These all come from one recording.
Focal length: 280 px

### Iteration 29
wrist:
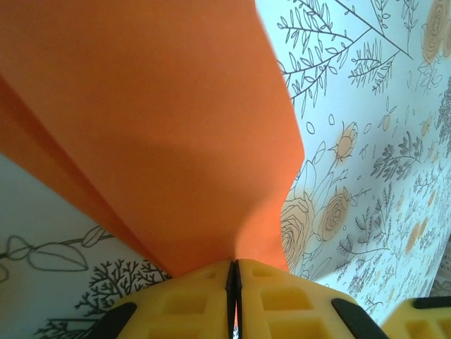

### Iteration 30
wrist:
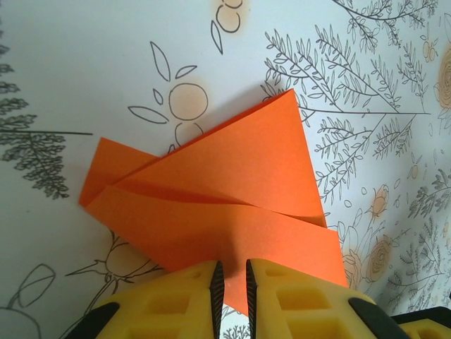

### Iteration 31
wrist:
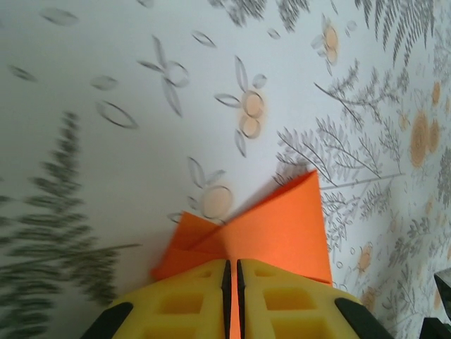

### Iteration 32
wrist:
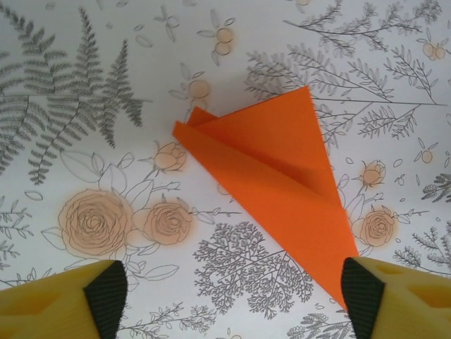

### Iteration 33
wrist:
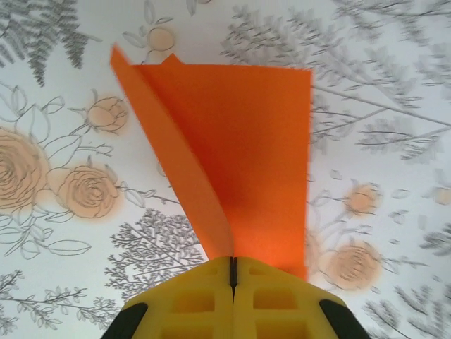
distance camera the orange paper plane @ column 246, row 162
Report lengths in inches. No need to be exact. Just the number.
5

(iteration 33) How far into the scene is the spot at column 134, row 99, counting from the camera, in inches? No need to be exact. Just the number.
5

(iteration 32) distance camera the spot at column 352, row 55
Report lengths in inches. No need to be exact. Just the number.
7

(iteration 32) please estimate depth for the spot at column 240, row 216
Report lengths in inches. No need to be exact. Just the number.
7

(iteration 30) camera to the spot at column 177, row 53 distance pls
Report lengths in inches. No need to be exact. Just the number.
3

